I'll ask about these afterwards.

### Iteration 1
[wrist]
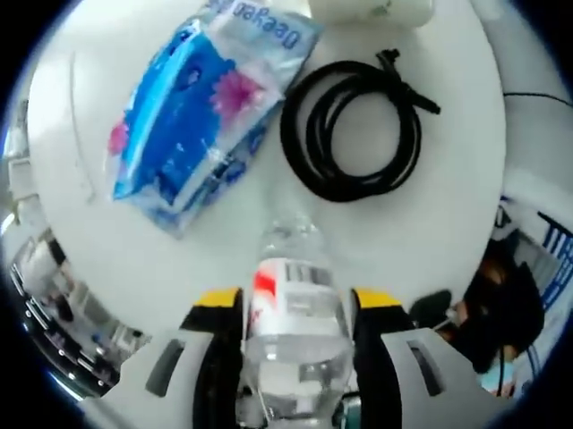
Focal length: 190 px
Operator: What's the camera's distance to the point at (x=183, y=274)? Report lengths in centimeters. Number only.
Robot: 22.1
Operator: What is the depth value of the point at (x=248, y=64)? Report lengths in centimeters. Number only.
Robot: 9.0

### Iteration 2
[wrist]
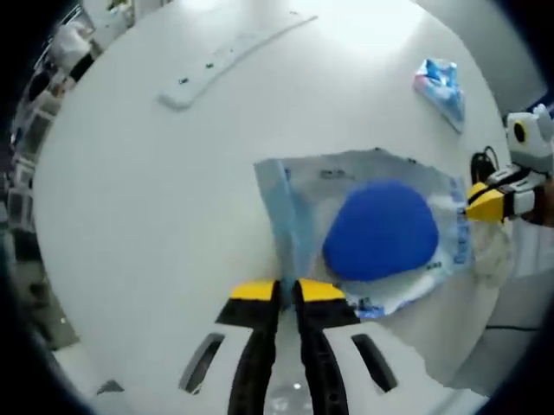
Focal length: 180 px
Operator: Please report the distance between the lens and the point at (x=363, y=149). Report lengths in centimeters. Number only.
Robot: 14.7
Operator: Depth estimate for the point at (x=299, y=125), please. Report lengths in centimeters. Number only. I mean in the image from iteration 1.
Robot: 13.0

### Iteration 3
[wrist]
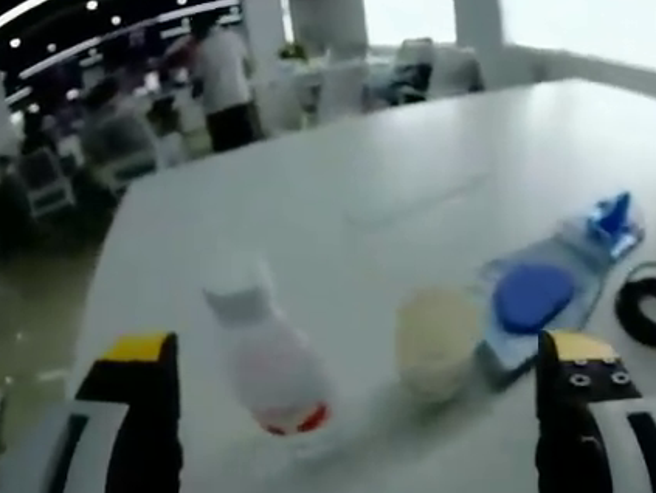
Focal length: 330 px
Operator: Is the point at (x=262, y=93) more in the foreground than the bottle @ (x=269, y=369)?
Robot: No
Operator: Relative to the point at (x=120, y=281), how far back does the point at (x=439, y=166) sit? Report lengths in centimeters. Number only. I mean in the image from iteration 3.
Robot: 16.5
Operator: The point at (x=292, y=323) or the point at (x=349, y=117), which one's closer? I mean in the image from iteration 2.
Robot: point at (x=292, y=323)

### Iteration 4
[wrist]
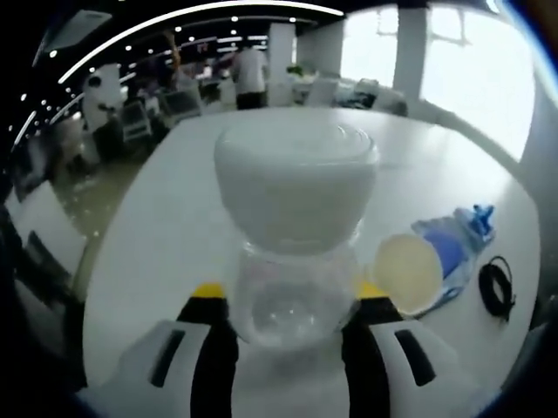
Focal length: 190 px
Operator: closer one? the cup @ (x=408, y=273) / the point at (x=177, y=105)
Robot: cup @ (x=408, y=273)
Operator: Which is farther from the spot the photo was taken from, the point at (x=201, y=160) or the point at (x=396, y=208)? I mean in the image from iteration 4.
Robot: point at (x=201, y=160)
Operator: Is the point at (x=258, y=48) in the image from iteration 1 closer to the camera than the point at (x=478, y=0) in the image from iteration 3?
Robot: Yes
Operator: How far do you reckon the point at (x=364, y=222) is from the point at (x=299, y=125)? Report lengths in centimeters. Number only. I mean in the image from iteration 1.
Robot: 10.9
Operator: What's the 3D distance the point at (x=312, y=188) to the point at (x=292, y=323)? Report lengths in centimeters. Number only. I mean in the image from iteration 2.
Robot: 10.5
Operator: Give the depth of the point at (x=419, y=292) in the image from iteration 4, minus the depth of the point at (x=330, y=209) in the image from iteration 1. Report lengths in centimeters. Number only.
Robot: -7.5
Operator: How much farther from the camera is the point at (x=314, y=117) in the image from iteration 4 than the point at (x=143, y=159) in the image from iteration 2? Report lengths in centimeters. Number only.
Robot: 52.9
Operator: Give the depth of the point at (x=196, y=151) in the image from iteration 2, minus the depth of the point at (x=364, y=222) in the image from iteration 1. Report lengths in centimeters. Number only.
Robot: -3.8
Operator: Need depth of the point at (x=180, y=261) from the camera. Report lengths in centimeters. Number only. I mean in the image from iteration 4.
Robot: 19.4
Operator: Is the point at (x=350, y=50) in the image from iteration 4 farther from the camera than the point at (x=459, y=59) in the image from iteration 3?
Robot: Yes
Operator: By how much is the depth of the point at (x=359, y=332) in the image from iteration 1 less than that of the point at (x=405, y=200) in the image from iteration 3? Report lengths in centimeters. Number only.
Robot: 45.1
